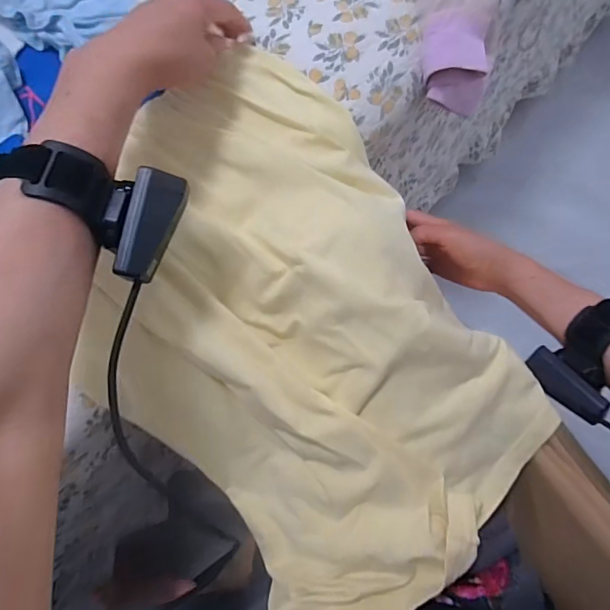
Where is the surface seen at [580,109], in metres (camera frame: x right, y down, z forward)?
(0.615, -0.438, 0.940)

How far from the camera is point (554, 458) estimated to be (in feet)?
1.272

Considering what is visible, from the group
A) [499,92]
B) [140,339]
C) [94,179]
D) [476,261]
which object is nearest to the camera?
[94,179]

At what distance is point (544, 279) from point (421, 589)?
27.7 cm

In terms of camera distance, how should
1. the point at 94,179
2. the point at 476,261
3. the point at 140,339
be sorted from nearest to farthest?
1. the point at 94,179
2. the point at 140,339
3. the point at 476,261

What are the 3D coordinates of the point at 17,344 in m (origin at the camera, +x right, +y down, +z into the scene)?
(-0.133, 0.017, 0.216)

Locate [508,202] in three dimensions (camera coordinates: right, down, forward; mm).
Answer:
(472, -240, 1004)

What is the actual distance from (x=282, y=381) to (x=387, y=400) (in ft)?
0.277

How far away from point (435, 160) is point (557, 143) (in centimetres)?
55.0

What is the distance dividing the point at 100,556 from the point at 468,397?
445 mm

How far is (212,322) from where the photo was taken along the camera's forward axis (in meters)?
0.347

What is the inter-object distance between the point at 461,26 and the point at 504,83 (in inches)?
11.74

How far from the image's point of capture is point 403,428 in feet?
1.216

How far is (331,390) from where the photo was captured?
368mm

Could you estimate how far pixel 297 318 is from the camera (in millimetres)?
365

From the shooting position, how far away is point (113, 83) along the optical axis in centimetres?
26.6

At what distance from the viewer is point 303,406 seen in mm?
350

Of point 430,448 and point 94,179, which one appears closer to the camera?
point 94,179

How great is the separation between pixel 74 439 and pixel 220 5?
36.2cm

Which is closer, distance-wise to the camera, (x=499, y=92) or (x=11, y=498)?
(x=11, y=498)

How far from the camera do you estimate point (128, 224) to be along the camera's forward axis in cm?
26.9

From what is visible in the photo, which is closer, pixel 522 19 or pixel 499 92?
pixel 522 19

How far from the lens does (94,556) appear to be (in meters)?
0.530
